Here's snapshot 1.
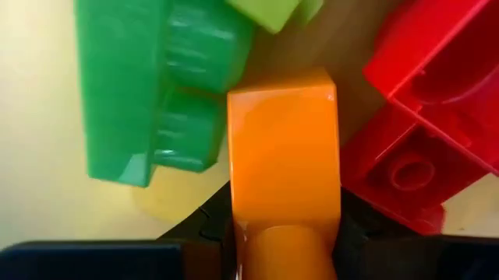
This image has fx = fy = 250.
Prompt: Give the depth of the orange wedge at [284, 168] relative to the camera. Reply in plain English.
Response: Its depth is about 2.8 inches.

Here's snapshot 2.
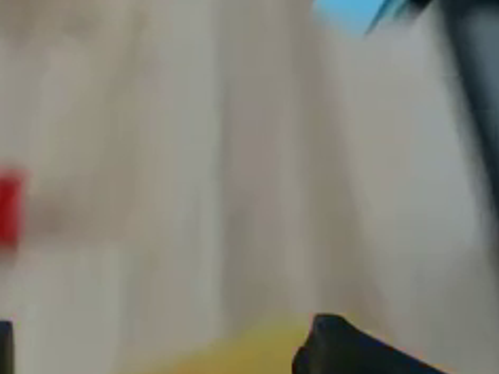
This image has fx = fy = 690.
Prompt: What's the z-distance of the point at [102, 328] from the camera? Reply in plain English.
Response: 11.6 inches.

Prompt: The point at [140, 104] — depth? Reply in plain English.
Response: Roughly 14.7 inches from the viewpoint.

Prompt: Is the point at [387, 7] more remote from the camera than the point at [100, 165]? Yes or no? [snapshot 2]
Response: no

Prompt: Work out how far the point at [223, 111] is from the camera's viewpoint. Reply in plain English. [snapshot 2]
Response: I'd estimate 15.2 inches.

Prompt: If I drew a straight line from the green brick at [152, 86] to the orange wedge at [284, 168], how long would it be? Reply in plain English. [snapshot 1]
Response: About 1.6 inches apart.

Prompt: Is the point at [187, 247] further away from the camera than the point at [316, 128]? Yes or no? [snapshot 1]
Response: no

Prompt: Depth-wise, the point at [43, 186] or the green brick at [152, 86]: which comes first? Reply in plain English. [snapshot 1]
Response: Closer: the green brick at [152, 86]

